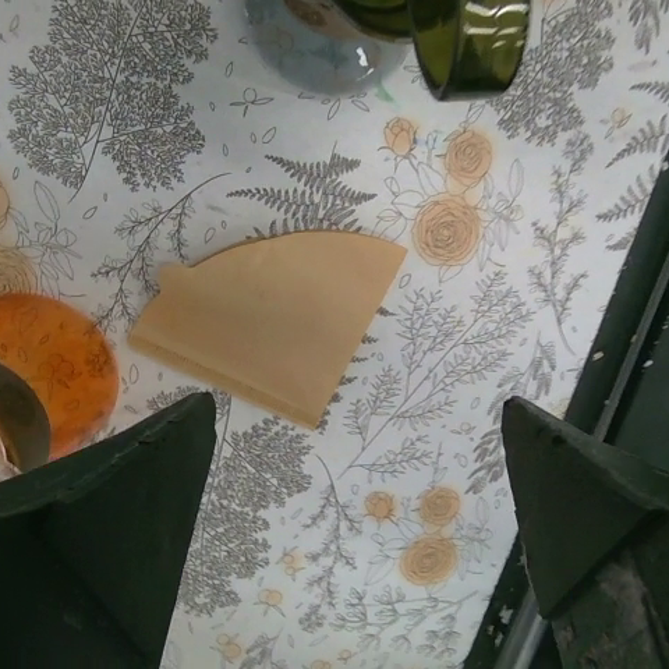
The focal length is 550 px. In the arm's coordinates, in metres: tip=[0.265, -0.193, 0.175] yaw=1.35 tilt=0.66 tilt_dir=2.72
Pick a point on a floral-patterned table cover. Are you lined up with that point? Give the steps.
Floral-patterned table cover: at (105, 140)
Going straight down, the gripper lands at: (315, 315)
Gap right in the image ≈ -0.103 m
Gap up in the image ≈ 0.089 m
Image right, in the arm's axes = (cos(yaw), sin(yaw)) = (cos(1.35), sin(1.35)) = (0.219, 0.976)
Image up, in the arm's axes = (-sin(yaw), cos(yaw)) = (-0.976, 0.219)
Move = gap right · image right + gap up · image up = -0.103 · (0.219, 0.976) + 0.089 · (-0.976, 0.219) = (-0.109, -0.081) m
Goal = tip + move = (0.265, -0.193) + (-0.109, -0.081) = (0.156, -0.274) m
Distance to move = √((-0.109)² + (-0.081)²) = 0.136 m
Lined up (within 0.02 m)? 0.136 ≥ 0.02, so no
